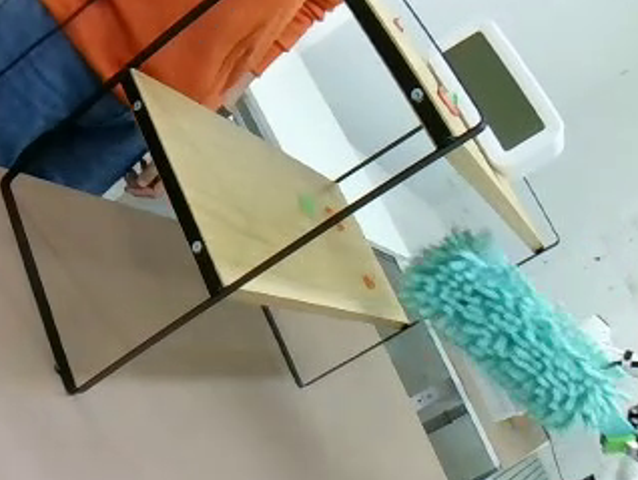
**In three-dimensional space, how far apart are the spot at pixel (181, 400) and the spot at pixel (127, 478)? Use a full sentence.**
The segment joining the spot at pixel (181, 400) and the spot at pixel (127, 478) has a length of 13 cm.

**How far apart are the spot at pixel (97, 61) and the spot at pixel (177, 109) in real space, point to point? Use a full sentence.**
The real-world distance between the spot at pixel (97, 61) and the spot at pixel (177, 109) is approximately 23 cm.

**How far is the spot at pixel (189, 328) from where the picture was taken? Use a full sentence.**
The range from the camera to the spot at pixel (189, 328) is 74 cm.

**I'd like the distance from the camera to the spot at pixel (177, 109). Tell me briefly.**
The spot at pixel (177, 109) sits 59 cm from the camera.

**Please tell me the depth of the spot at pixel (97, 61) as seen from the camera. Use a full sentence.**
From the viewpoint of this photo, the spot at pixel (97, 61) is 76 cm away.

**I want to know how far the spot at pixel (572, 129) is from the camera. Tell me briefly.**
The depth of the spot at pixel (572, 129) is 365 cm.

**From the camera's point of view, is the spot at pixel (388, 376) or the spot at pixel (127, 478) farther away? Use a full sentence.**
Of the spot at pixel (127, 478) and the spot at pixel (388, 376), the more remote from the camera is the spot at pixel (388, 376).

